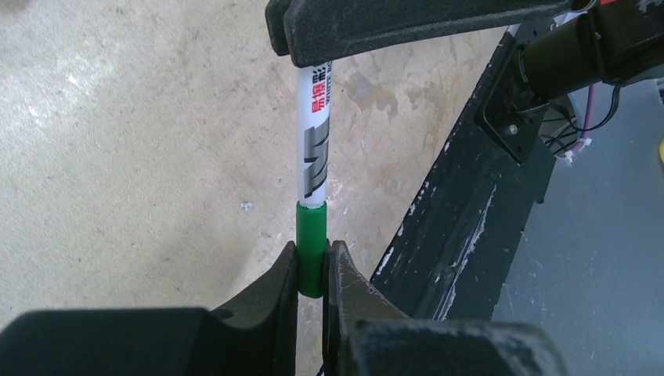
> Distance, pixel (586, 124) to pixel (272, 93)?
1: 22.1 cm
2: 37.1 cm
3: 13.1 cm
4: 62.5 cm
2
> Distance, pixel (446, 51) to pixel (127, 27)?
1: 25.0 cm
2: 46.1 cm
1
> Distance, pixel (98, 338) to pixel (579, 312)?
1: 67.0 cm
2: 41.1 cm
2
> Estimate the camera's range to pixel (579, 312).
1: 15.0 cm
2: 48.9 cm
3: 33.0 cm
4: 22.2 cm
3
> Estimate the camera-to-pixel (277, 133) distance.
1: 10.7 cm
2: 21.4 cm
2
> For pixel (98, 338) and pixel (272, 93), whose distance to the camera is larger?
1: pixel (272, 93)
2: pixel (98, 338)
1
